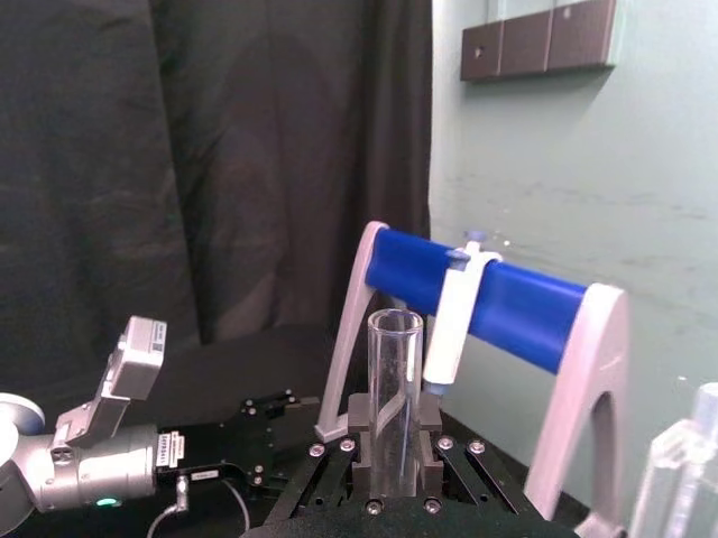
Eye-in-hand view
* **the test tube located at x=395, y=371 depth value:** 0.136 metres
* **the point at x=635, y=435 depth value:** 0.710 metres
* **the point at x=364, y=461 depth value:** 0.135 metres
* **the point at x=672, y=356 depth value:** 0.643 metres
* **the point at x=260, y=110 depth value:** 0.755 metres
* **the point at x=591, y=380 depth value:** 0.311 metres
